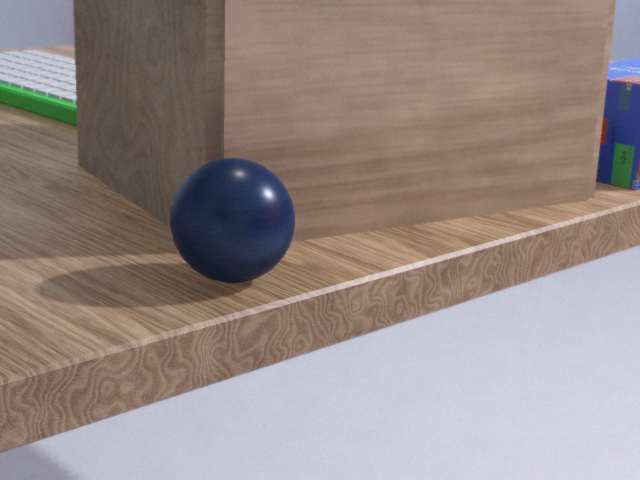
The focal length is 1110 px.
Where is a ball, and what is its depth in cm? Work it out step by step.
Location: (232, 220)
Edges: (170, 220), (294, 220)
Apparent size = 294 - 170 = 124 px
Physical size ≈ 5.5 cm
Depth = focal length × physical size / apparent size = 1110 × 5.5 / 124 = 49.2 cm
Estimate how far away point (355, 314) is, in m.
0.523
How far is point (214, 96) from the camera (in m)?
0.531
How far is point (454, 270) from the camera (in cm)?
56.6
